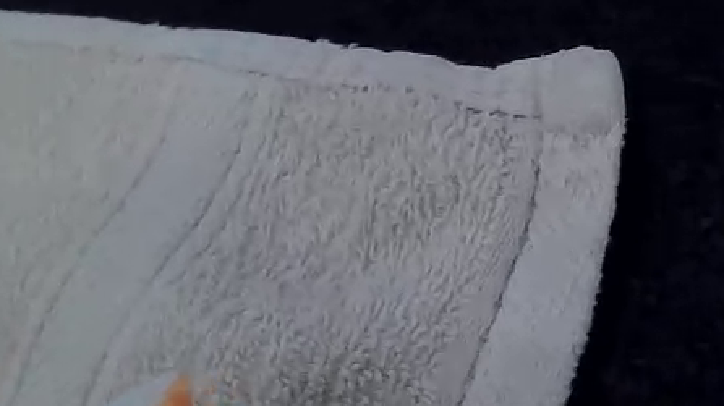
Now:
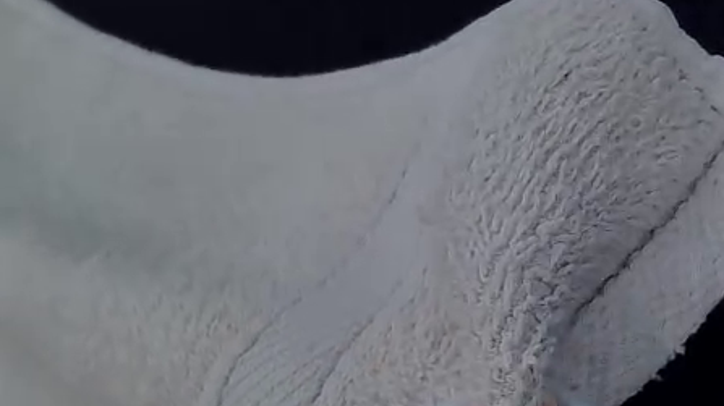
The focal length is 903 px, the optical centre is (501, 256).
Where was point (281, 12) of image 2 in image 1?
out of view
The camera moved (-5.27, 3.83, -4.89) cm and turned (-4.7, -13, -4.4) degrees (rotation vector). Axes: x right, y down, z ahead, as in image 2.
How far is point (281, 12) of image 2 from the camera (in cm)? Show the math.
Same point in image 1: out of view, so can't triangulate
Depth ≈ 26.2 cm
